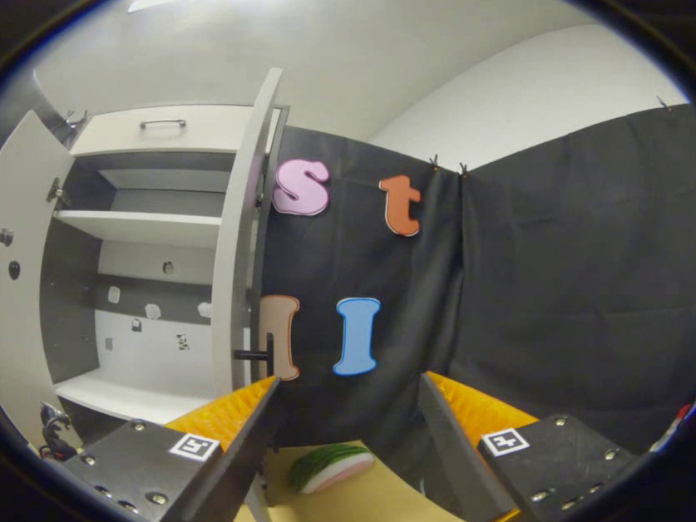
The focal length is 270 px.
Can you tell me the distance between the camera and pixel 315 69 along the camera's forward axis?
129.7 cm

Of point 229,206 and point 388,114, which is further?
point 388,114

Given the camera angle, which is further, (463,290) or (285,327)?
(463,290)

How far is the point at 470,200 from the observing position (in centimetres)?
102.6

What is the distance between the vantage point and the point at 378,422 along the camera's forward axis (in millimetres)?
814

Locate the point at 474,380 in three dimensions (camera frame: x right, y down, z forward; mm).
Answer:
(462, 490, 804)

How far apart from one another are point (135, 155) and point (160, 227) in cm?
19.4

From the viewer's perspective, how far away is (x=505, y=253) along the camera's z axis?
0.832 m

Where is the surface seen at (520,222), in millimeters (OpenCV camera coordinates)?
(608, -159, 796)

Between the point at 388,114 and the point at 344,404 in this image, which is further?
the point at 388,114

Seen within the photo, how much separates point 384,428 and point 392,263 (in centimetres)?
71.3

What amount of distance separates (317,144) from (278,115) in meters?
0.443

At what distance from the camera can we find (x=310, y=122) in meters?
1.878

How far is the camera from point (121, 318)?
0.526 metres

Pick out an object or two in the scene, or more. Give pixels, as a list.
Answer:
- wooden table [347, 515]

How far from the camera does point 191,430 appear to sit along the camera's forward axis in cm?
7.5

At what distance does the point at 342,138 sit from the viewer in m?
0.930

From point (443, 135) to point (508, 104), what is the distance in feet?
1.534
